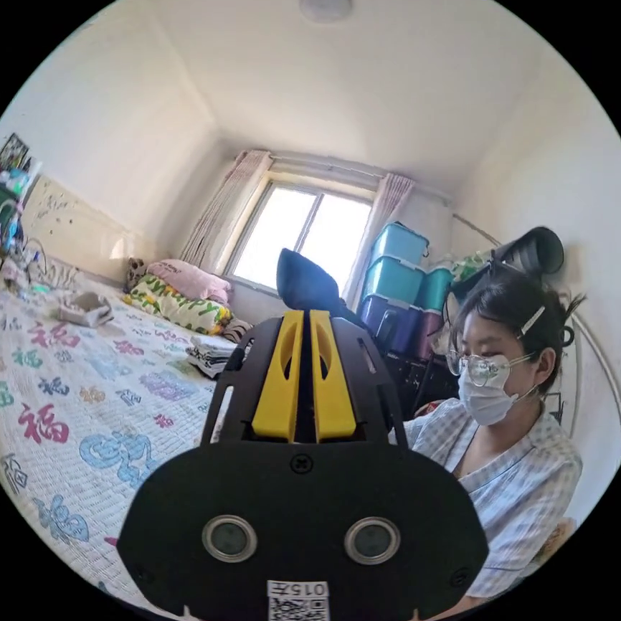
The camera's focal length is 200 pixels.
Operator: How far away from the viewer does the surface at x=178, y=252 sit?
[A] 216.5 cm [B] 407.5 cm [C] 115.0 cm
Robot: [A] 216.5 cm
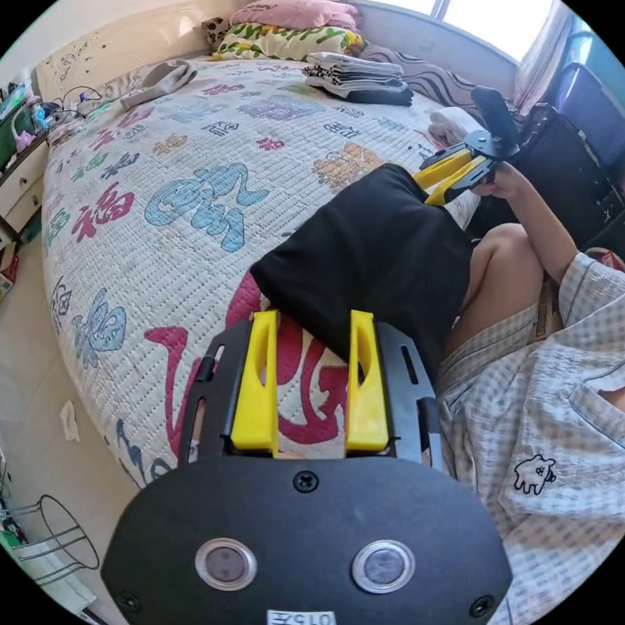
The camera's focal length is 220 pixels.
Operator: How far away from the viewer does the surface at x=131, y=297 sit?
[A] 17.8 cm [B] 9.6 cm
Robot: [A] 17.8 cm
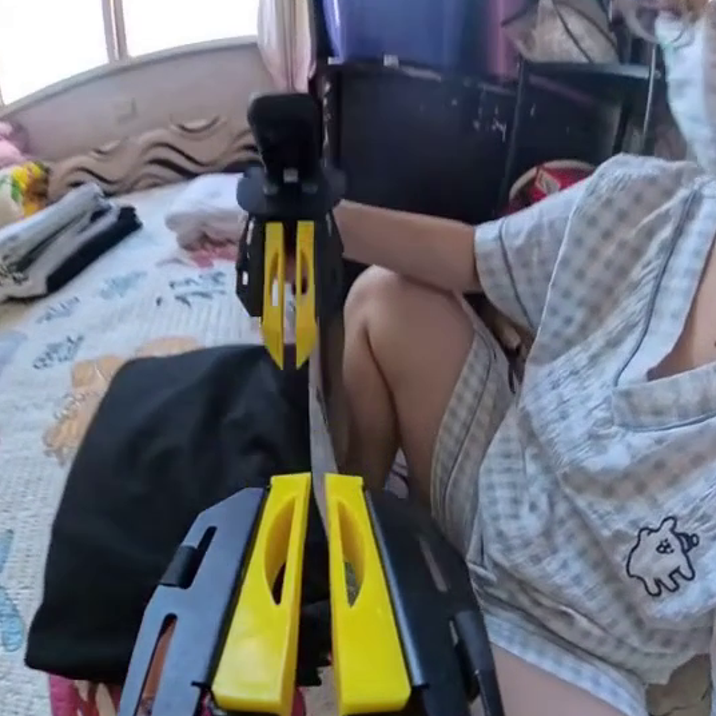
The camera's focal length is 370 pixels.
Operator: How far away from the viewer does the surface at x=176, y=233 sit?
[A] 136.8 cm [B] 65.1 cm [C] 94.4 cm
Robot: [B] 65.1 cm
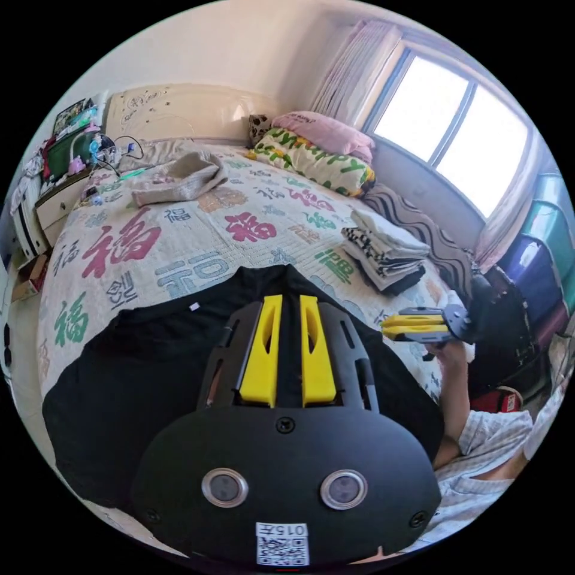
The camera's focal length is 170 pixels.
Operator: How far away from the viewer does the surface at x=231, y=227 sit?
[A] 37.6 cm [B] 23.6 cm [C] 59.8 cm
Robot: [A] 37.6 cm
